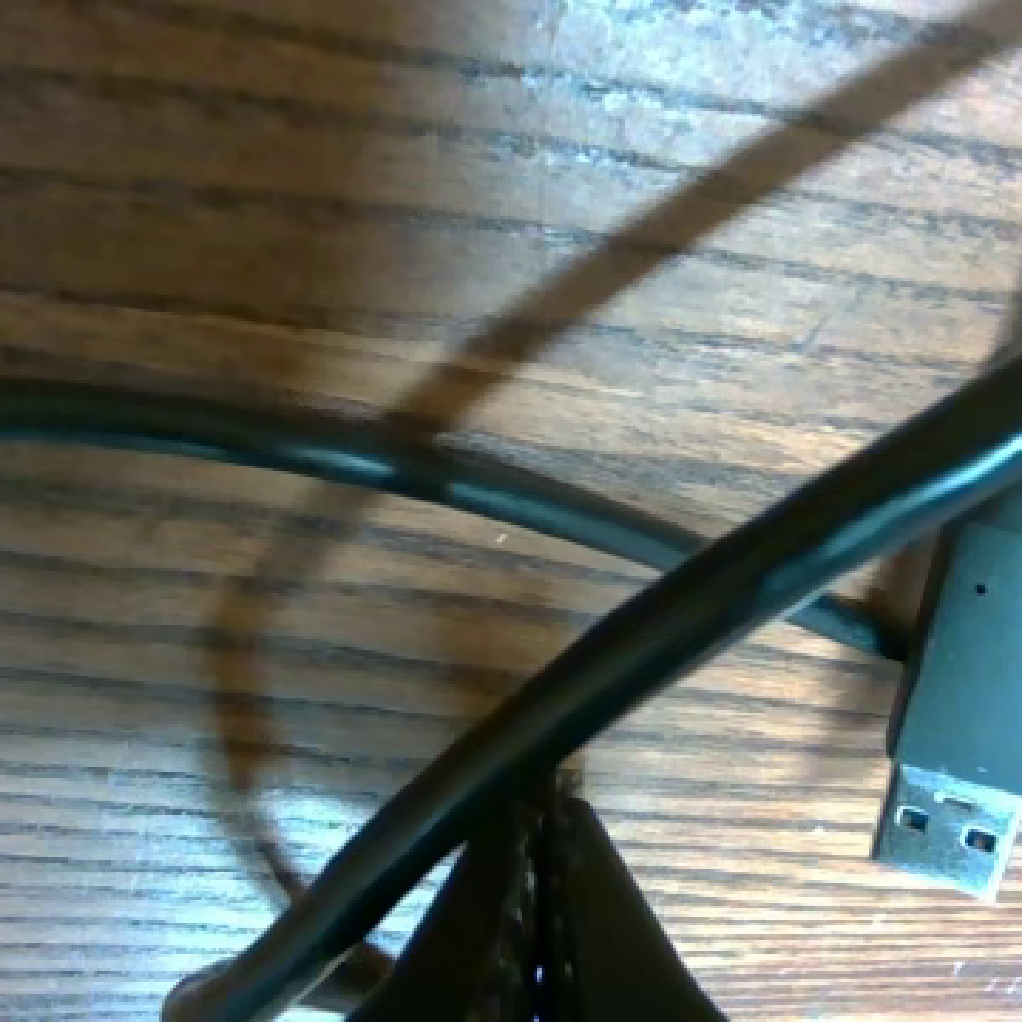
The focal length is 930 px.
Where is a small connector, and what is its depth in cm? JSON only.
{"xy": [946, 836], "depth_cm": 8.8}
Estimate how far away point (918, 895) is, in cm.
11.7
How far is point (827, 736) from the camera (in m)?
0.099
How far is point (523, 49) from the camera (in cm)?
6.1
